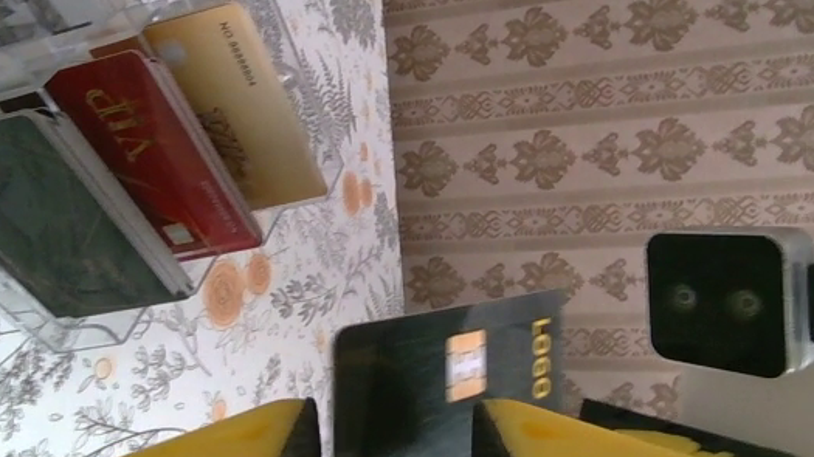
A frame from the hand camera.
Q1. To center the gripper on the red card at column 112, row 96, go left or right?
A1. left

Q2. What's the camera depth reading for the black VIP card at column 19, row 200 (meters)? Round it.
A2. 0.19 m

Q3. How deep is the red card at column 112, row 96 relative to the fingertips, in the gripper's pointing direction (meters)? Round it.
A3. 0.12 m

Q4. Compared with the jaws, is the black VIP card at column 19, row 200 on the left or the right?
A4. left

